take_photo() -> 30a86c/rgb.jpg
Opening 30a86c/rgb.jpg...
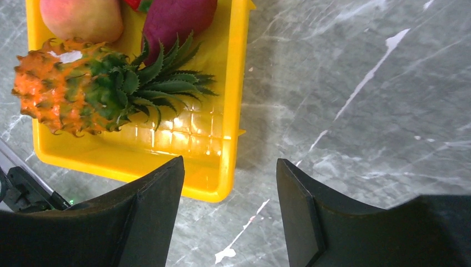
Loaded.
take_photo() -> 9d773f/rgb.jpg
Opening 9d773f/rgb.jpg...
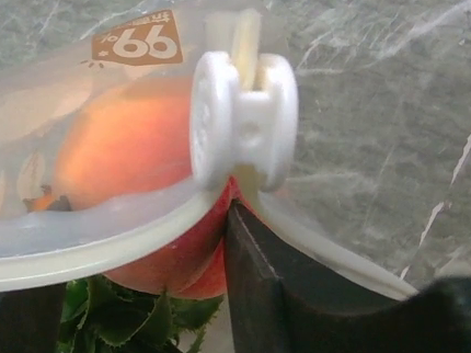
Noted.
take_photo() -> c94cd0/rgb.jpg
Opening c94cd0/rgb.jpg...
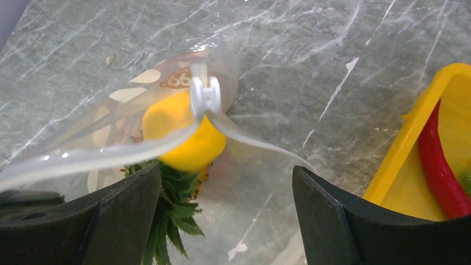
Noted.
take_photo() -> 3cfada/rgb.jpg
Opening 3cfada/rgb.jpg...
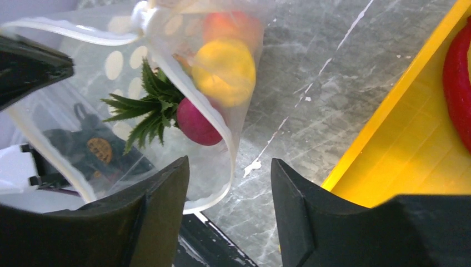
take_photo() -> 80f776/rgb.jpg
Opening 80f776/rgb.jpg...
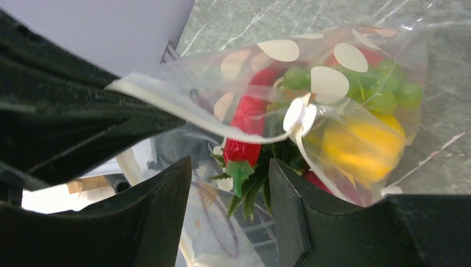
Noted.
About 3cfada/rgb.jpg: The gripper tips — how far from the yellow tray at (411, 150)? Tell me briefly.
The gap is 26.9 cm.

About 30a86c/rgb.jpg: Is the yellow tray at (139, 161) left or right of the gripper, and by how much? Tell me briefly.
Roughly 11.3 cm to the left.

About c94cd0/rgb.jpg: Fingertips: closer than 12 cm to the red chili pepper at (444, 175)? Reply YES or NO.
NO

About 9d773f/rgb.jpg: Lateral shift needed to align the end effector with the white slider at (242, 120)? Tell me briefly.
Maybe 2.3 cm to the right.

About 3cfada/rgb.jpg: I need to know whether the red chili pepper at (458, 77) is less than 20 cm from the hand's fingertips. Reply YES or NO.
NO

